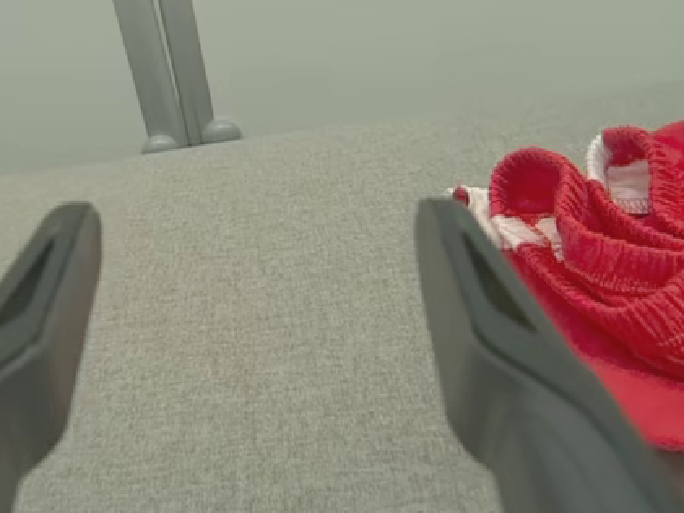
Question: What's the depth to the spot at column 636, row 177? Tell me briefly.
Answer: Roughly 31.9 centimetres.

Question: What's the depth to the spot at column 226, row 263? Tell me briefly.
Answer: Roughly 34.9 centimetres.

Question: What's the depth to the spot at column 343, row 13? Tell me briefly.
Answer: Roughly 68.9 centimetres.

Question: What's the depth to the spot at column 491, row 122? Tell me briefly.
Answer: Roughly 45.3 centimetres.

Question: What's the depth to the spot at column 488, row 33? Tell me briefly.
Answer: Roughly 72.2 centimetres.

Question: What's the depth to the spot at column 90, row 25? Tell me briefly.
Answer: Roughly 65.8 centimetres.

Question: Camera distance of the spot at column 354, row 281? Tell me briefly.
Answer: Maybe 33.4 centimetres.

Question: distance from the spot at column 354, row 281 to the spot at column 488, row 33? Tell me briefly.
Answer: That's roughly 45.9 centimetres.

